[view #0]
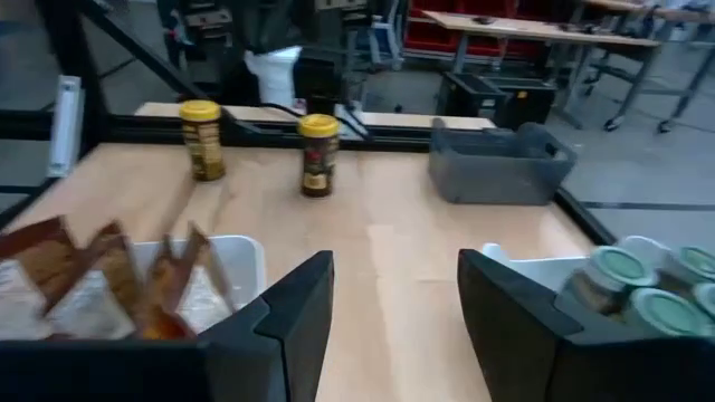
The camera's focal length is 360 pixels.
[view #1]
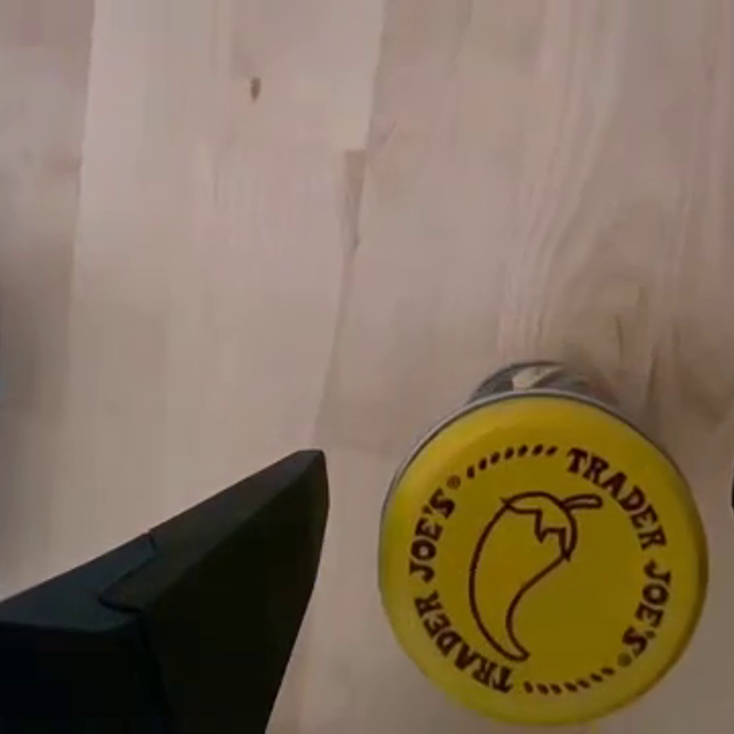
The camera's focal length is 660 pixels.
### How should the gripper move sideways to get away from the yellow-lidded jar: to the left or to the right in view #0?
Right

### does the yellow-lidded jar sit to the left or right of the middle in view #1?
Right

